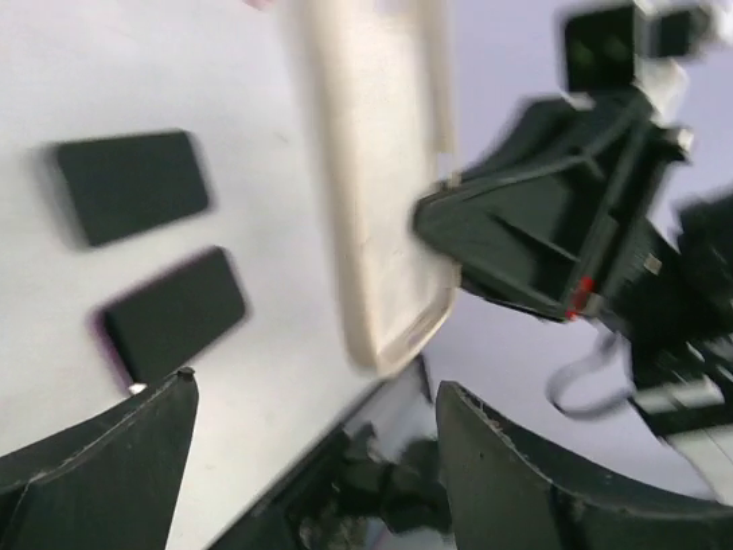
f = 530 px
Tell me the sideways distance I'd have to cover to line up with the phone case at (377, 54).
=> 1.9 cm to the right.
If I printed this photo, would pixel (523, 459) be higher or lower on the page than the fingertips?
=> Pixel (523, 459) is lower in the photo.
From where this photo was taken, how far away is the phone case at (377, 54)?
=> It's roughly 16.9 cm from the lens.
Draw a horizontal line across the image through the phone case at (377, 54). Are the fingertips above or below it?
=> The fingertips appear below the phone case at (377, 54) in the image.
